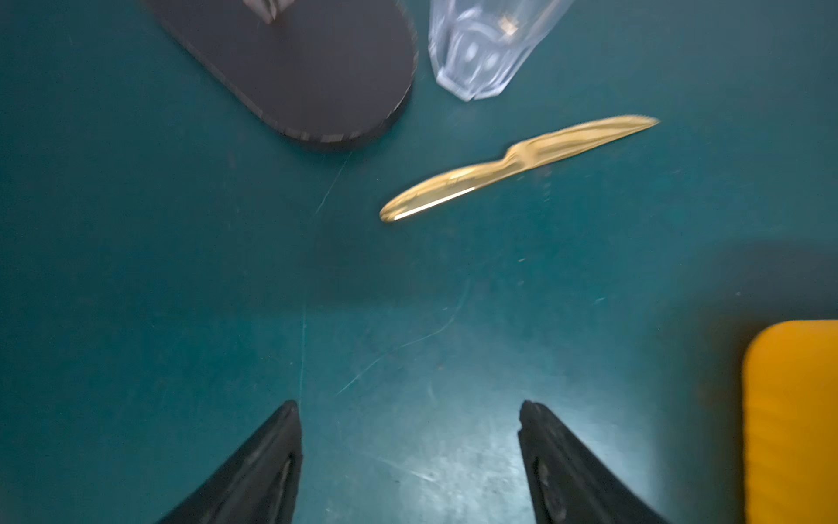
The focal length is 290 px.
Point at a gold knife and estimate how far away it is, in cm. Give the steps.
Location: (548, 148)
Edge pixels: (381, 209), (638, 115)
Size in the image = sqrt((638 - 381)^2 + (209 - 115)^2) = 274 px
Real size: about 20.6 cm
Distance from the camera = focal length * real size / size in the image = 290 * 20.6 / 274 = 21.8 cm
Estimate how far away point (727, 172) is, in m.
0.225
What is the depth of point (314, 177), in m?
0.197
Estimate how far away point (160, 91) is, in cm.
19.4
